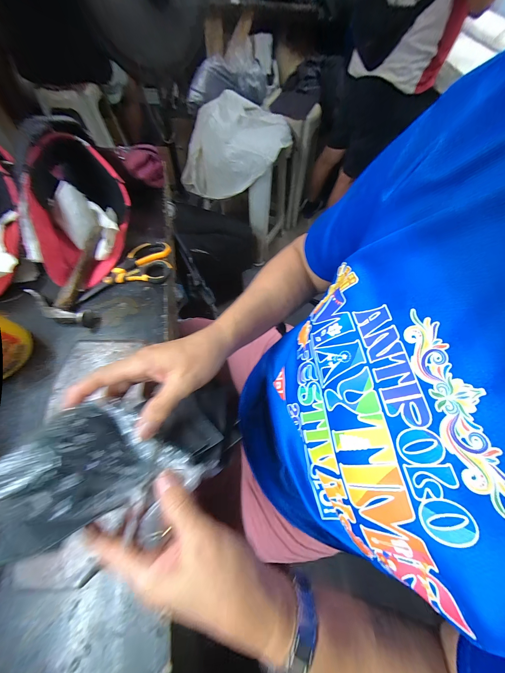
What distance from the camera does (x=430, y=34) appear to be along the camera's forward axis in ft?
2.237

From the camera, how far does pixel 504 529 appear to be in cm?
11.5

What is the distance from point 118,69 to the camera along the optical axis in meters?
1.224

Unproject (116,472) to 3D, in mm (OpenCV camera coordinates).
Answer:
(-108, 109, 185)

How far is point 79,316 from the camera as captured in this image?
0.353 m

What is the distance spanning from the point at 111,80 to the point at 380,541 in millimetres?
2198

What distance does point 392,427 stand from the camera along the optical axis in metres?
0.162

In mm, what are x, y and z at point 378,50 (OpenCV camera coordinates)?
(404, -914, 739)

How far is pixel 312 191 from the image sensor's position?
1.423 metres

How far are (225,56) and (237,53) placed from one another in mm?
60

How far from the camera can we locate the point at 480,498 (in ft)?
0.405

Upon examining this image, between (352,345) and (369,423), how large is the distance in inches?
2.44

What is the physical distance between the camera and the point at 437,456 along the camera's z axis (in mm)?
141

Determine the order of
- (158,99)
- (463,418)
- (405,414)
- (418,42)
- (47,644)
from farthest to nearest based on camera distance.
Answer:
(158,99) > (418,42) > (47,644) > (405,414) > (463,418)

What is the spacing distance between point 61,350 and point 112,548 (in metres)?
0.295

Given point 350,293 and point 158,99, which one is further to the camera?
point 158,99

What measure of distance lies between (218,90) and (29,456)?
1.733 meters

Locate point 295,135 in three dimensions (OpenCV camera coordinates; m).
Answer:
(0.195, -0.906, 1.040)

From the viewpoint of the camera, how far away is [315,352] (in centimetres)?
22.1

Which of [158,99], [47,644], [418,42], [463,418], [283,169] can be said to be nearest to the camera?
[463,418]

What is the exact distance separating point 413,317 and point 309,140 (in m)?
1.370

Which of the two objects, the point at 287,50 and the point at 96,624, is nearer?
the point at 96,624

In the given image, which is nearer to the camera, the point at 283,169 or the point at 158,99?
the point at 283,169
